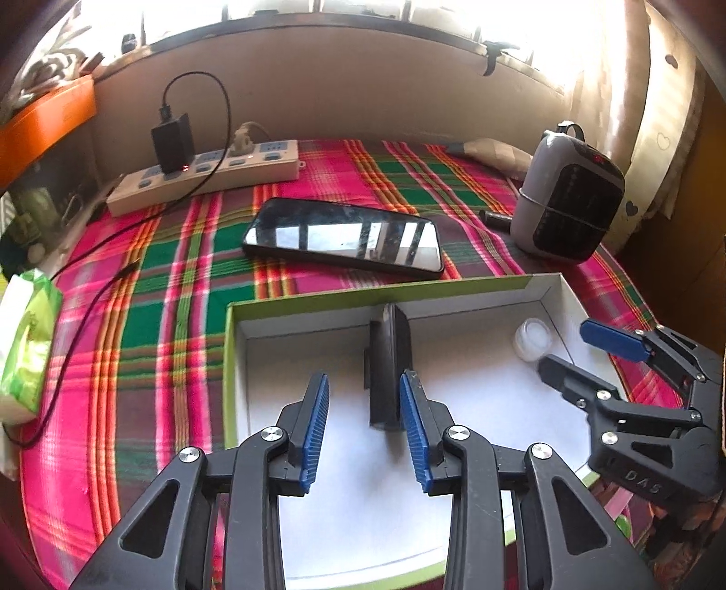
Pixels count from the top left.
As the crow flies, the surface at (313, 137) to the phone located at (345, 236) is 28 centimeters.
The phone located at (345, 236) lies at roughly 22 centimeters from the camera.
For the black block located at (388, 363) versus the plaid cloth located at (191, 254), the deeper object is the plaid cloth.
Measured point to point, the plaid cloth located at (191, 254) and the black block located at (388, 363) are 19 centimeters apart.
By my estimate, the surface at (496, 430) is 14 centimeters from the camera.
The picture puts the surface at (464, 421) at a depth of 15 centimeters.
